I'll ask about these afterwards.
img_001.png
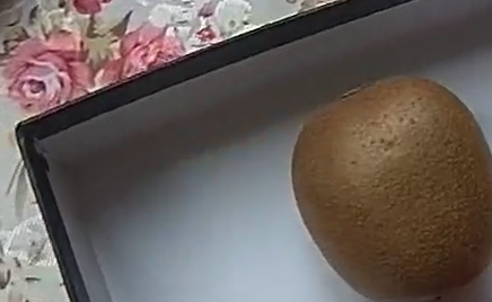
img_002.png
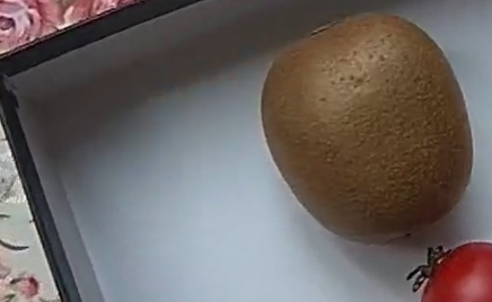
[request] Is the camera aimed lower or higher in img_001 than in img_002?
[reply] higher
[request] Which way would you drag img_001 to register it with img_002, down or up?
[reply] up
